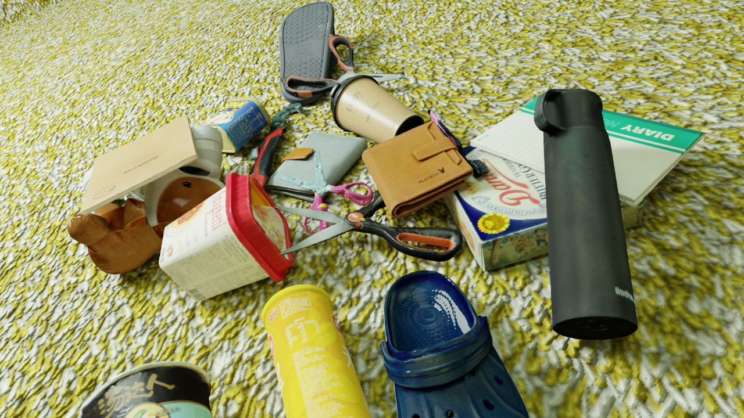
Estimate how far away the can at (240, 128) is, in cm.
88.6
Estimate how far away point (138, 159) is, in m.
0.704
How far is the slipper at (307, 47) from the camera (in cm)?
103.6
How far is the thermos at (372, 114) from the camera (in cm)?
79.4
